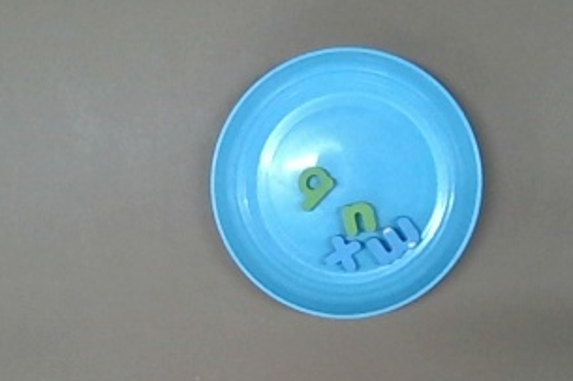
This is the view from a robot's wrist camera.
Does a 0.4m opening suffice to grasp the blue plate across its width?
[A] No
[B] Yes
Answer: B
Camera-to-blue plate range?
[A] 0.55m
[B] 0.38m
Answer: A
